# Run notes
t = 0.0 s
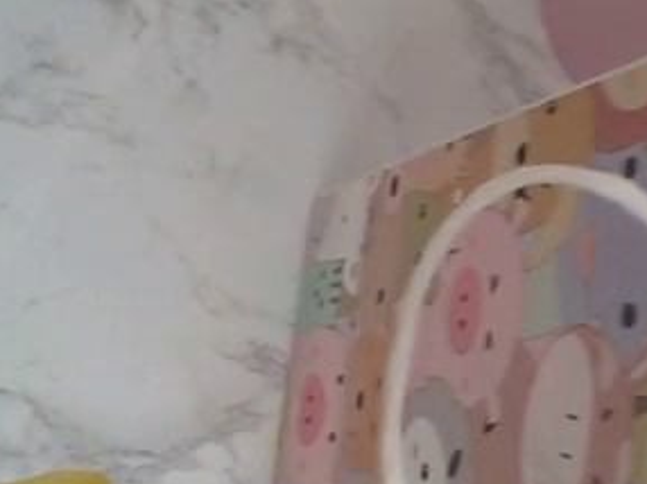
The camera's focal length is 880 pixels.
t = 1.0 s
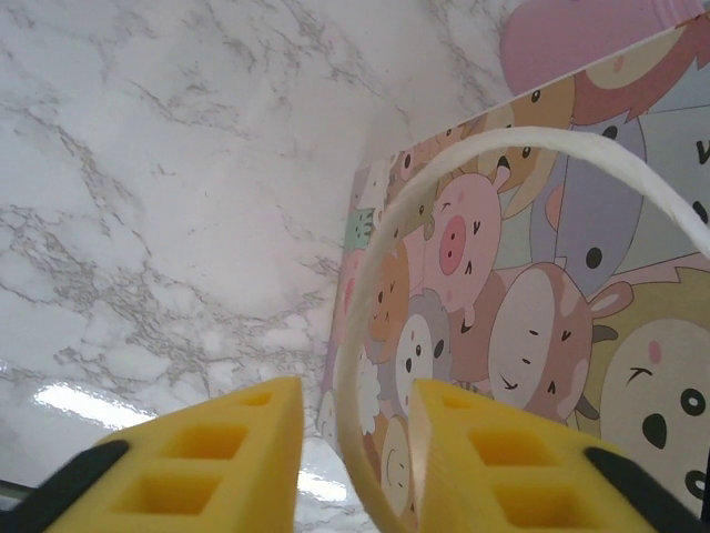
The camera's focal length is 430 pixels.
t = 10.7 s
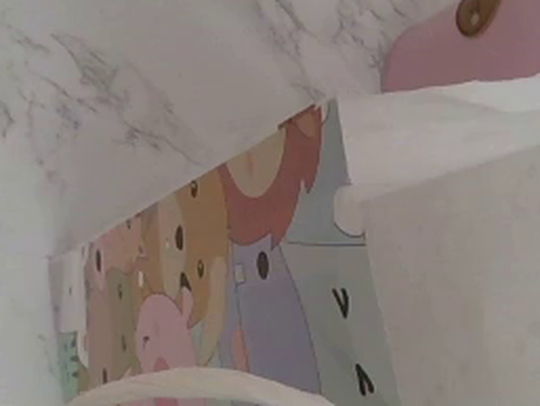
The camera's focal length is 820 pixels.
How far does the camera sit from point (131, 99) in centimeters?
around 42.5cm
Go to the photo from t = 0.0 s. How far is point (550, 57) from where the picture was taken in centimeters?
around 49.0cm
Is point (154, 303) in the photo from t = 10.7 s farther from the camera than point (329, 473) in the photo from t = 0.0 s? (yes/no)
no
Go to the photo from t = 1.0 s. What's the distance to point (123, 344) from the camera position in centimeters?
around 28.7cm
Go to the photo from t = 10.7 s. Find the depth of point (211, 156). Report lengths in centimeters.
around 44.1cm
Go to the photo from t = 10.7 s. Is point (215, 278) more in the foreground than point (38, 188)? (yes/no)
yes
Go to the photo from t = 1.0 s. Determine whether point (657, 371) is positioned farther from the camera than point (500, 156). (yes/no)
no
